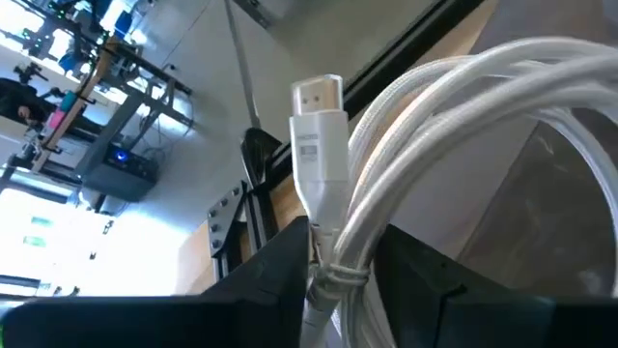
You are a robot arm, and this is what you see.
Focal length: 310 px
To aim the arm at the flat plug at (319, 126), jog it 8mm left and 39mm up.
